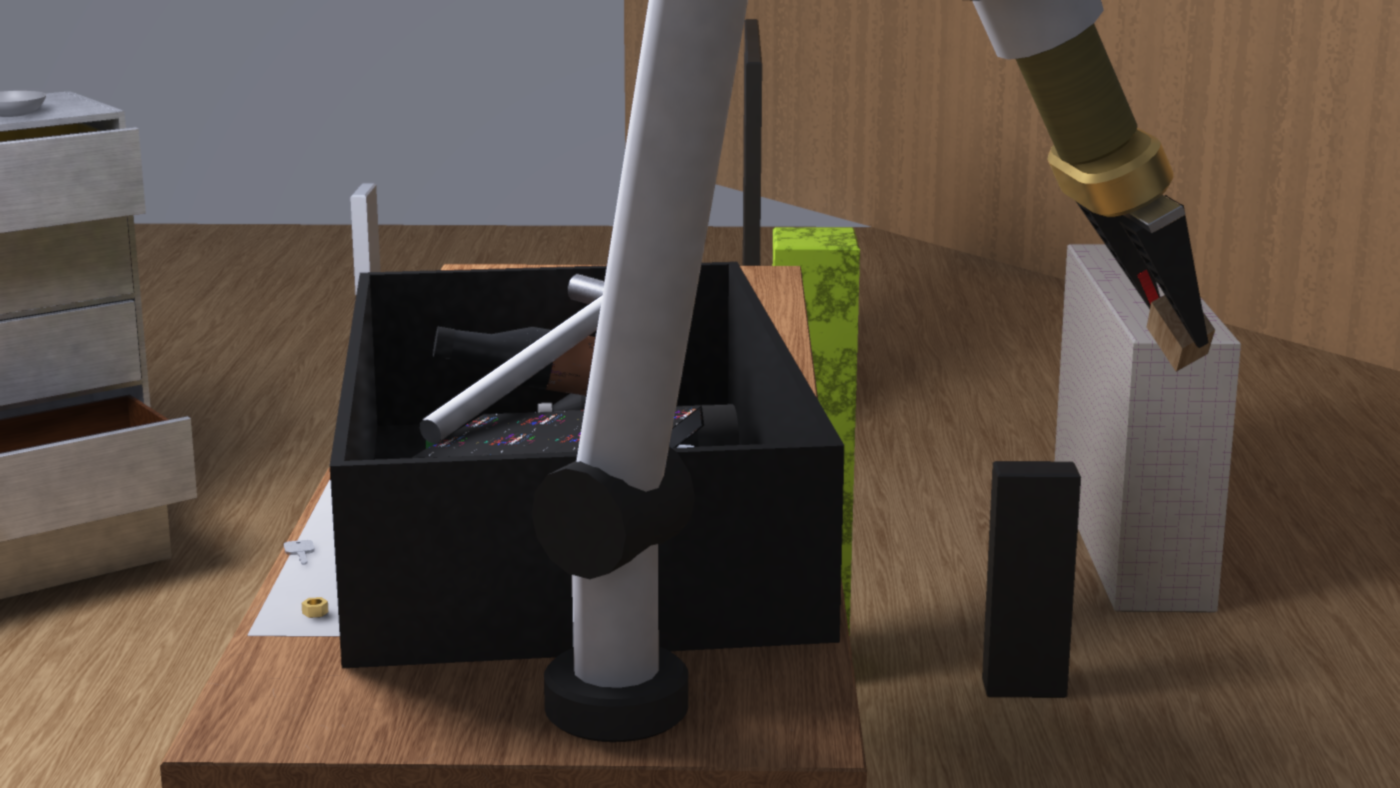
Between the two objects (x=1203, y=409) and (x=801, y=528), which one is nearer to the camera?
(x=801, y=528)

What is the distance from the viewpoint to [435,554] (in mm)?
1551

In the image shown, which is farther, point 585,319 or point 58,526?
point 58,526

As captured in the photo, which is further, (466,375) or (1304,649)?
(1304,649)

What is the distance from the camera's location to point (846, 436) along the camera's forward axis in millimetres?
3093

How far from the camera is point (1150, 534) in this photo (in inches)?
135.97

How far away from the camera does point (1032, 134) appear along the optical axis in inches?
224.98

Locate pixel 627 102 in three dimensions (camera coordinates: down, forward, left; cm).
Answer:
(-107.3, 732.0, 26.7)

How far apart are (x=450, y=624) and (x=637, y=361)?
325 millimetres

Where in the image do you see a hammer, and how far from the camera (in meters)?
(520, 364), 1.902 meters

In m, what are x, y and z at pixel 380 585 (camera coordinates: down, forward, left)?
(0.150, 1.553, 0.250)

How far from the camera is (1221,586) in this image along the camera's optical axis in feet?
11.85

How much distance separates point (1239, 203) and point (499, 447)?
12.438 feet

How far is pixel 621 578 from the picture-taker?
143.5cm

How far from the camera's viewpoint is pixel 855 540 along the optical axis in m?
3.82

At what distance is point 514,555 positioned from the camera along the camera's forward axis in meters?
1.56

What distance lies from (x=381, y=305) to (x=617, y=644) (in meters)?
0.75

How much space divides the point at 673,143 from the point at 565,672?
0.42 m

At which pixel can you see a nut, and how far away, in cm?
(315, 607), 165.9 cm
